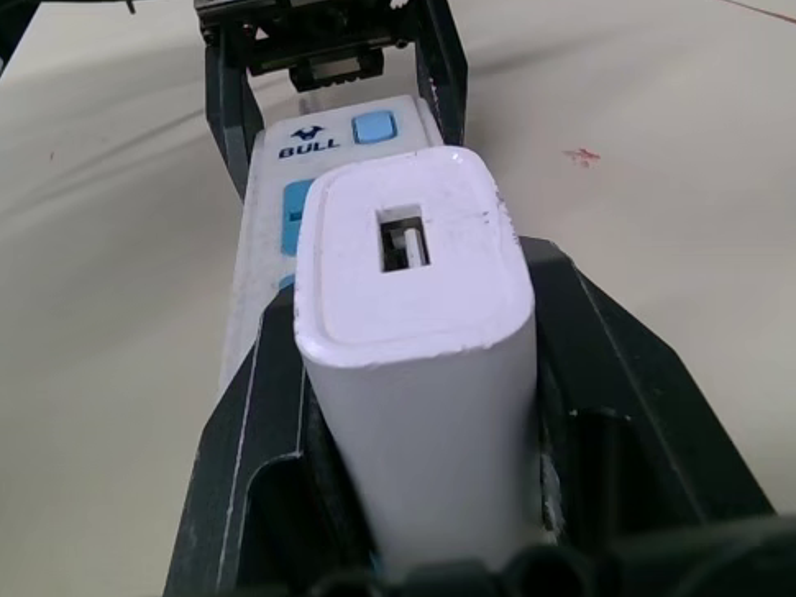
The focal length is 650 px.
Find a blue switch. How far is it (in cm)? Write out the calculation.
Pixel: (373, 127)
Edge pixels: (353, 131), (395, 123)
Span in pixels = √((395 - 353)² + (131 - 123)²) = 43 px
True span ≈ 1.2 cm
Depth = focal length × true span / span in pixels = 650 × 1.2 / 43 = 18.1 cm
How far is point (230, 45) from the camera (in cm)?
20.9
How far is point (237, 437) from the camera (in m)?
0.07
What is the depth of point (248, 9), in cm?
20.7
